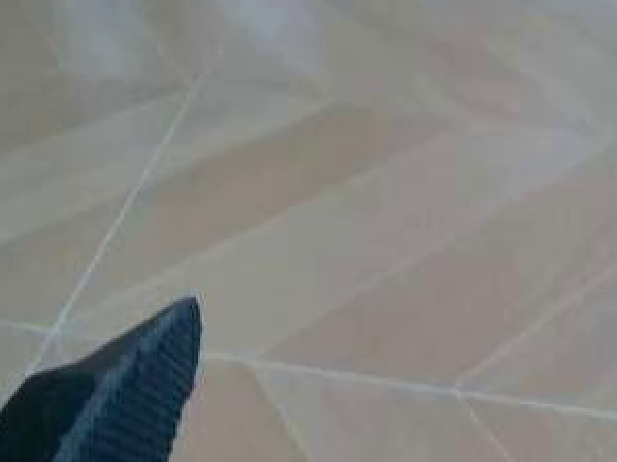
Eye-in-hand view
**I want the one farther from the camera, the point at (490, 141) or the point at (275, 1).**
point at (275, 1)

**how much behind the point at (510, 361) is the point at (106, 211)
In mm, please. Number only.**
198

**i need the depth for the point at (504, 359)
In mm, please. Number only.**
640

**How far away from the viewer does the point at (329, 246) sit? In mm, please. Number only.**
767

**Camera distance of the point at (500, 460)? In mm, please. Number only.**
564

